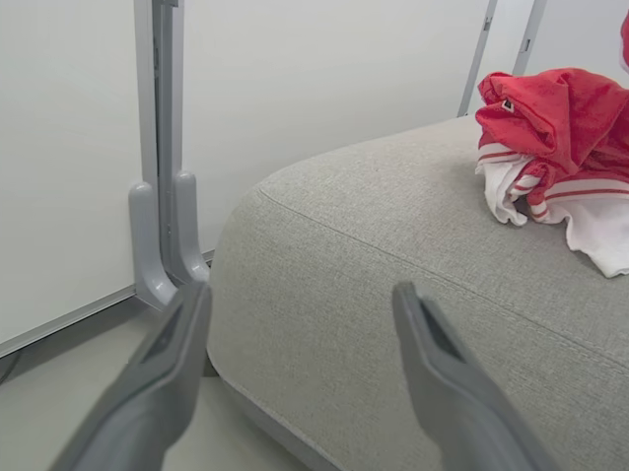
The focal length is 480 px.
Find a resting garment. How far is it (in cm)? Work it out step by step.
Position in the image: (573, 138)
Endpoints: (555, 224), (622, 88)
Apparent size = sqrt((622 - 555)^2 + (224 - 88)^2) = 152 px
True size ≈ 11.3 cm
Distance from the camera = focal length * true size / apparent size = 480 * 11.3 / 152 = 35.7 cm
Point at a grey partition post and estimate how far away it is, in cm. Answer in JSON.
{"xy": [161, 119], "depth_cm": 66.9}
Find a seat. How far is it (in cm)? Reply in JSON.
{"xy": [573, 366], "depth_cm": 30.8}
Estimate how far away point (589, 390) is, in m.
0.301
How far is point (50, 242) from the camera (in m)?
0.601
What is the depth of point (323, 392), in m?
0.436
